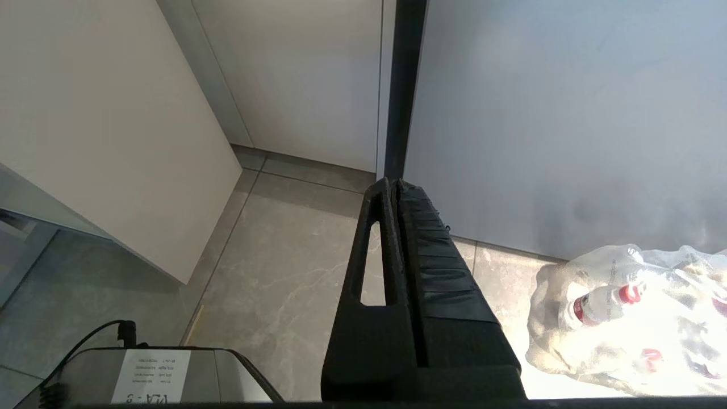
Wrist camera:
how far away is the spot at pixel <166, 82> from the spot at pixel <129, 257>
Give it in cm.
approx. 52.1 cm
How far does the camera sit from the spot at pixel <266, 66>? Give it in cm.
approx. 68.1 cm
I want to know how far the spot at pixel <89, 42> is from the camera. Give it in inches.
approx. 17.9 in
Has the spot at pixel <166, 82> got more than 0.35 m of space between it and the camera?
yes
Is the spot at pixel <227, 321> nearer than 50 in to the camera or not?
yes
